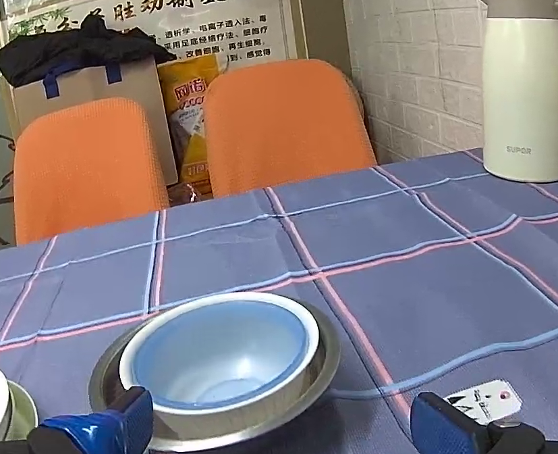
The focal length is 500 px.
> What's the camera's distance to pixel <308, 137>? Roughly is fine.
approximately 1092 mm
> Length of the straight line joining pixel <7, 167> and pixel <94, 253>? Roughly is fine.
approximately 1140 mm
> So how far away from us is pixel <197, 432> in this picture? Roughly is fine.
approximately 216 mm
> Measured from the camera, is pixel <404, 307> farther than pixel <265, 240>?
no
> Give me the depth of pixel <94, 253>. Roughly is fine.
approximately 554 mm
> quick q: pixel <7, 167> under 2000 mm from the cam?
yes
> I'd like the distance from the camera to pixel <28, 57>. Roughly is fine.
approximately 1176 mm
